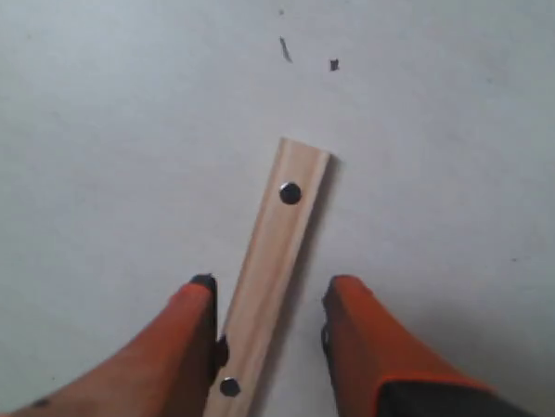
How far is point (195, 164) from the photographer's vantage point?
6.57 inches

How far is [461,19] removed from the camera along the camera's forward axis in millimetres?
148

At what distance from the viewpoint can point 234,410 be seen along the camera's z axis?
0.547 feet

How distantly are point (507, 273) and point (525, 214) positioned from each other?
0.069ft

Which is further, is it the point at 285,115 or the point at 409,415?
the point at 285,115

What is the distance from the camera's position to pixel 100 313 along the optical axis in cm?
18.0

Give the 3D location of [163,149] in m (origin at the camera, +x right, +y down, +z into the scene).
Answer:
(-0.042, -0.022, 0.167)

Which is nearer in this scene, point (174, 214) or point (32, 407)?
point (32, 407)

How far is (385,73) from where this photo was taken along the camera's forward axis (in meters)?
0.154

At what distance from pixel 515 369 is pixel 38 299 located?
17.8 centimetres

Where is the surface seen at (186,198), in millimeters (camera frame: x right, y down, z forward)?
(-34, -4, 169)

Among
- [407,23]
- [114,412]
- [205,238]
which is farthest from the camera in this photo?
[205,238]

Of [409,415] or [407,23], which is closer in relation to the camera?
[409,415]

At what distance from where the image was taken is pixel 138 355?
78mm

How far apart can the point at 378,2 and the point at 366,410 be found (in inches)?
4.92

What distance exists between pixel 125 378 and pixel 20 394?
153 mm

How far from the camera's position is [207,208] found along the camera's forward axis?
0.553 feet

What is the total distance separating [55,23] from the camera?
6.51 inches

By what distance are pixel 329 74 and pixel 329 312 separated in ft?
0.270

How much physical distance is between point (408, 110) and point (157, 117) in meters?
0.089

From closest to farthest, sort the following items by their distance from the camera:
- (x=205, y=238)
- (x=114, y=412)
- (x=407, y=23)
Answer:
(x=114, y=412) → (x=407, y=23) → (x=205, y=238)

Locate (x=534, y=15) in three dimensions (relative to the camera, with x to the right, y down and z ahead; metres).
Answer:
(0.082, -0.062, 0.145)

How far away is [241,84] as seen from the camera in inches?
6.30
